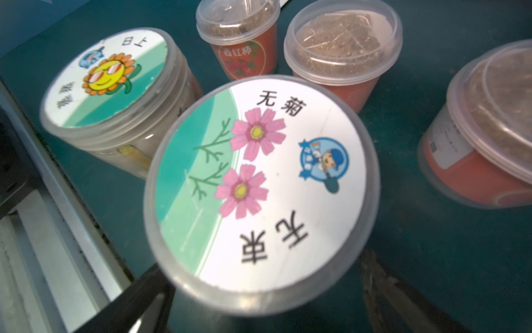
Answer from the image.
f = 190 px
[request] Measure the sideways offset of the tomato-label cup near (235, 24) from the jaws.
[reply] Left 0.029 m
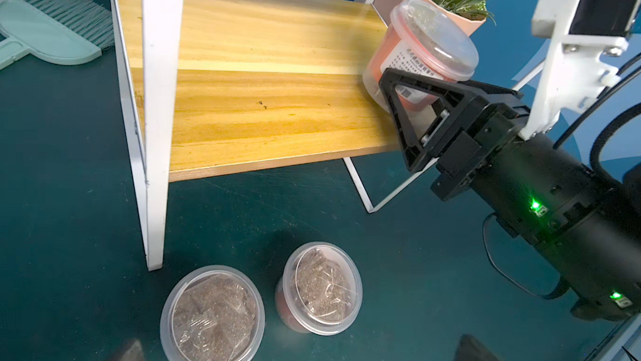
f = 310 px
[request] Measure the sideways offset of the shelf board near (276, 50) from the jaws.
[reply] Left 0.020 m
